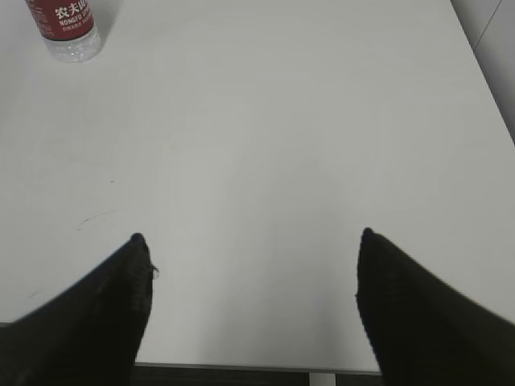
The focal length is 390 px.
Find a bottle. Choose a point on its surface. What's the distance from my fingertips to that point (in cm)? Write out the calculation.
Where the fingertips would meet: pixel (255, 261), depth ≈ 12.1 cm
Bottle: pixel (65, 22), depth ≈ 43.6 cm
Ahead = object depth − fingertip depth = 43.6 − 12.1 = 31.5 cm
Right of the fingertips ≈ -21.1 cm
Down from the fingertips ≈ -19.7 cm
Straight-line distance = √(ahead² + right² + down²) = √(31.5² + (-21.1)² + (-19.7)²) = 42.7 cm
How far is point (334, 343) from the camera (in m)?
0.30
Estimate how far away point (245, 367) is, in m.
0.29
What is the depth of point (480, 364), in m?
0.06
